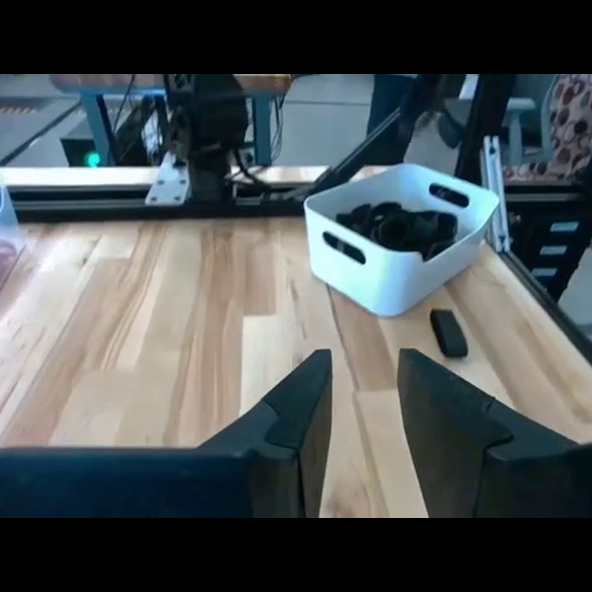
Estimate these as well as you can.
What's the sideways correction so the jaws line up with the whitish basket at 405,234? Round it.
right: 7 cm
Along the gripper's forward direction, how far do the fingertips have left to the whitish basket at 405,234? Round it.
33 cm
